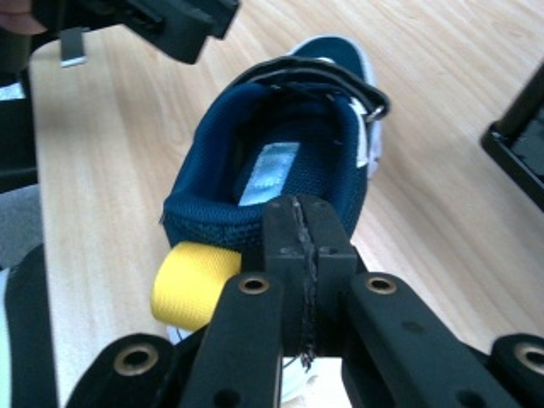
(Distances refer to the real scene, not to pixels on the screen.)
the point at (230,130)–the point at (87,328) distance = 12.8 cm
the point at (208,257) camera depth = 12.1 cm
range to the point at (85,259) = 21.1 cm
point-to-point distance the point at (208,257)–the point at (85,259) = 12.6 cm
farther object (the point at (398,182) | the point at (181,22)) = the point at (398,182)
